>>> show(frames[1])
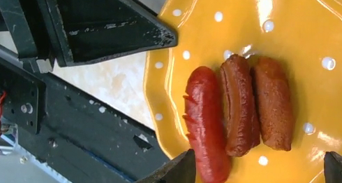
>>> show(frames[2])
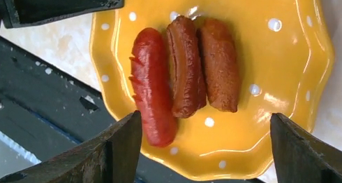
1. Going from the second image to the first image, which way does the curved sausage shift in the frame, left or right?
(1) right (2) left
(1)
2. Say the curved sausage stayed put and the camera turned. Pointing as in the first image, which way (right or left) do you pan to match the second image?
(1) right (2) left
(1)
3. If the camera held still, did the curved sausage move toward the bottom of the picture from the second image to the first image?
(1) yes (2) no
(1)
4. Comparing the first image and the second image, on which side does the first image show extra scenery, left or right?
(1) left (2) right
(1)
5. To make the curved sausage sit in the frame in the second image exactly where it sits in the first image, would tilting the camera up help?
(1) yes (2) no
(1)
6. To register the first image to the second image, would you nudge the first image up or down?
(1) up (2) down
(1)
